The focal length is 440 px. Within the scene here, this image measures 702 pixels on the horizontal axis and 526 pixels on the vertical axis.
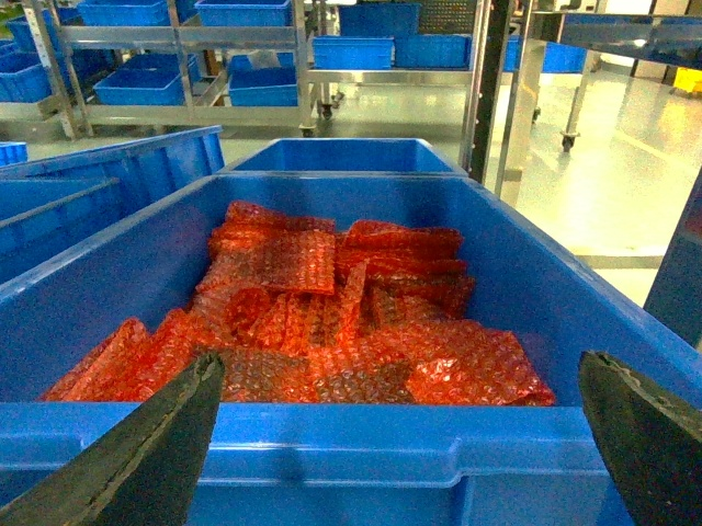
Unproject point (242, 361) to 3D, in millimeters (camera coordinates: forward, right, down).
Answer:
(307, -81, 62)

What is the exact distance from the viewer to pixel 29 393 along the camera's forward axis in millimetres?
248

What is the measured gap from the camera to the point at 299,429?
0.15 m

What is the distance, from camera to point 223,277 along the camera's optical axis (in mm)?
452

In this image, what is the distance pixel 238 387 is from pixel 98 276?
0.449 ft

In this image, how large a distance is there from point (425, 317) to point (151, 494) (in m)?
0.38

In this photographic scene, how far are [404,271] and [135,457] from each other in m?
0.44

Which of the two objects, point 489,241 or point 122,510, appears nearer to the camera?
point 122,510

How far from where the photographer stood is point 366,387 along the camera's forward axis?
0.960 feet

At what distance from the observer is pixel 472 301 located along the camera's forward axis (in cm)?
49.8

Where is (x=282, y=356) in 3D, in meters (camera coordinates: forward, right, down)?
(0.326, -0.056, 0.063)

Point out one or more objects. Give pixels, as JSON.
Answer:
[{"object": "polished floor", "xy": [626, 164]}]

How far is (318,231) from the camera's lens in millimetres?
540

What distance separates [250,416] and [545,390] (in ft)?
0.67

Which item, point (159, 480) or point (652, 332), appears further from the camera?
point (652, 332)

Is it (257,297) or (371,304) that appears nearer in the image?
(257,297)

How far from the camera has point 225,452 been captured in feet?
0.47

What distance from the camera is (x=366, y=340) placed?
0.34 meters
